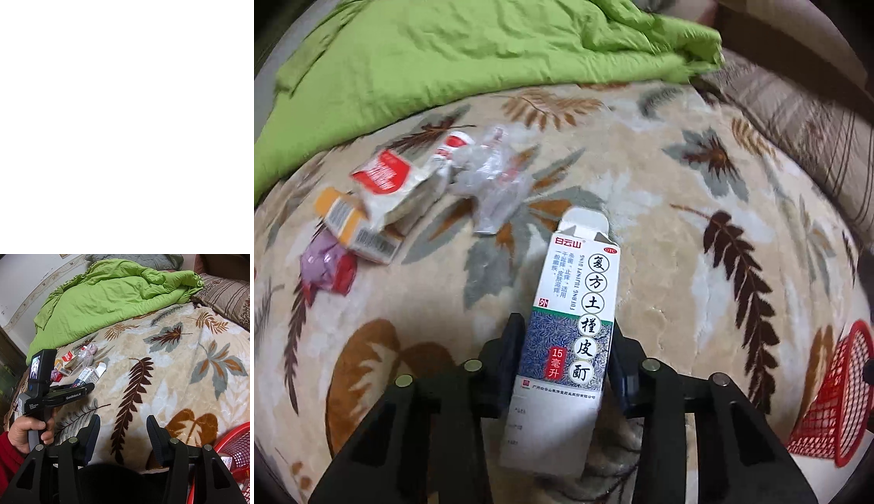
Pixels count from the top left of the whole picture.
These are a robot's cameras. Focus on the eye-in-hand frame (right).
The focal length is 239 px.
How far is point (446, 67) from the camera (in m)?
0.26
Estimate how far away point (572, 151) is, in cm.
20.7
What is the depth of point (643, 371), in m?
0.07
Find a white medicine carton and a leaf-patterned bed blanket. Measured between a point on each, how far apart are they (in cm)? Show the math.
White medicine carton: pixel (576, 310), depth ≈ 9.7 cm
Leaf-patterned bed blanket: pixel (680, 233), depth ≈ 16.4 cm
Offset across the image ≈ 9.3 cm
Depth offset = 16.4 − 9.7 = 6.7 cm
Total distance = √(offset across the image² + depth offset²) = √(9.3² + 6.7²) = 11.5 cm
